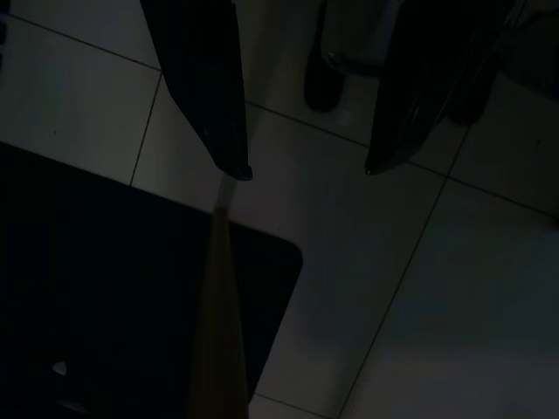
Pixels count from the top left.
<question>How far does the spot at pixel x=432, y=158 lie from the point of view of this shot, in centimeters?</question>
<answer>67.9 centimeters</answer>
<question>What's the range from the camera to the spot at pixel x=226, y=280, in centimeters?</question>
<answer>43.6 centimeters</answer>
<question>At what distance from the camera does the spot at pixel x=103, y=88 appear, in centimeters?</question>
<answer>66.2 centimeters</answer>
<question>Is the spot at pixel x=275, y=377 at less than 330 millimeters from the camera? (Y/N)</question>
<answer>N</answer>
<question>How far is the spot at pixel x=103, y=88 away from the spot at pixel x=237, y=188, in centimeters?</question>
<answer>32.1 centimeters</answer>
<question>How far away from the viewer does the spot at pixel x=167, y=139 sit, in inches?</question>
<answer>26.9 inches</answer>
